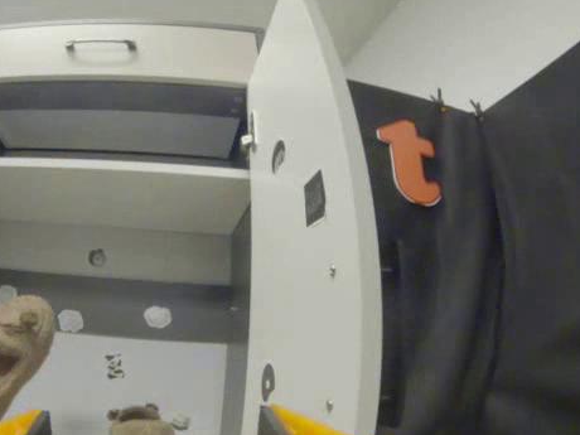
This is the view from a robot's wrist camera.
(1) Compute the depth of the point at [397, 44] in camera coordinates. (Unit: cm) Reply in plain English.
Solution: Roughly 199.6 cm.
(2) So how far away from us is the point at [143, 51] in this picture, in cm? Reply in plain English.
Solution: Around 59.4 cm.
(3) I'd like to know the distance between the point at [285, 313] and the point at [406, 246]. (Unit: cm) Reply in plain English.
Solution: I'd say 70.7 cm.
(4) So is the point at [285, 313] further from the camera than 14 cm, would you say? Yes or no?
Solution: Yes
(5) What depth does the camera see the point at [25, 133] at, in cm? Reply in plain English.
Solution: Depth: 64.2 cm.
